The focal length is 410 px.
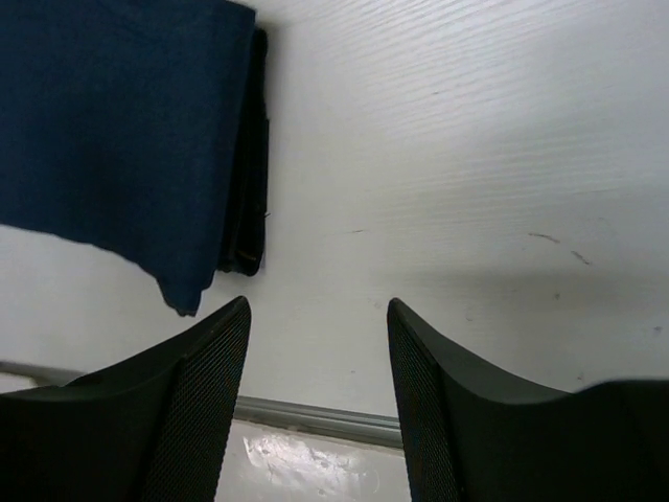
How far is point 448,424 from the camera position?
0.071 m

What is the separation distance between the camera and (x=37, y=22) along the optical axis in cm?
30.3

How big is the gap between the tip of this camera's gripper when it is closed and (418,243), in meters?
0.128

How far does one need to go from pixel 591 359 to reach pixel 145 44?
1.100ft

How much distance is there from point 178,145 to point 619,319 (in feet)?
0.930

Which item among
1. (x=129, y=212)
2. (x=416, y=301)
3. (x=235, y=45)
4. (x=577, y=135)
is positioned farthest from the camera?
(x=129, y=212)

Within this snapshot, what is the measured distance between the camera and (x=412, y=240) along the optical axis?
260 mm

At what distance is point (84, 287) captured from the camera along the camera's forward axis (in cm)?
45.1

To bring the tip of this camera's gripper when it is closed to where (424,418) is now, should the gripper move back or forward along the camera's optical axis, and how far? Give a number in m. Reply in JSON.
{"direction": "back", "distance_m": 0.060}

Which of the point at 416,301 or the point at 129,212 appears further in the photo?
the point at 129,212

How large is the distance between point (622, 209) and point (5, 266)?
0.645m

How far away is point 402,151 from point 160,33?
0.542 feet

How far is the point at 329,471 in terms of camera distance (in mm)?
380

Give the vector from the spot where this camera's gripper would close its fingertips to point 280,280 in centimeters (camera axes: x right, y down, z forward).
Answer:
(-3.6, 0.2, 17.2)

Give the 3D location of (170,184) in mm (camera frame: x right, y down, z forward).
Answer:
(-112, -50, 278)

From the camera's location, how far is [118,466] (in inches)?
2.46

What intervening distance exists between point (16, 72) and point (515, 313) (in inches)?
16.71

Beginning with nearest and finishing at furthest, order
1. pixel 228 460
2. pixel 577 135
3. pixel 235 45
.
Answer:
1. pixel 577 135
2. pixel 235 45
3. pixel 228 460

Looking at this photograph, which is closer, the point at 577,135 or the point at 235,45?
the point at 577,135

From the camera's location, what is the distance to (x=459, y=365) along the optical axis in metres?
0.085

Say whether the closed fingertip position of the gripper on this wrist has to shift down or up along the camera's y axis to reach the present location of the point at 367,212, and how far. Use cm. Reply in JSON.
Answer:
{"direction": "up", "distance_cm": 4.5}

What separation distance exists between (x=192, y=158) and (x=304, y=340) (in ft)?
0.541

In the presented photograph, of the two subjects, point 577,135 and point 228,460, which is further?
point 228,460

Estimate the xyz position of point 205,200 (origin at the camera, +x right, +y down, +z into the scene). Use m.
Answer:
(-0.084, -0.037, 0.265)

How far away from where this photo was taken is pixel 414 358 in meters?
0.100

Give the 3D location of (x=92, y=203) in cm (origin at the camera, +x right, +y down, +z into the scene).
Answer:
(-20.2, -4.5, 33.9)

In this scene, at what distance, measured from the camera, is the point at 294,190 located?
0.934ft
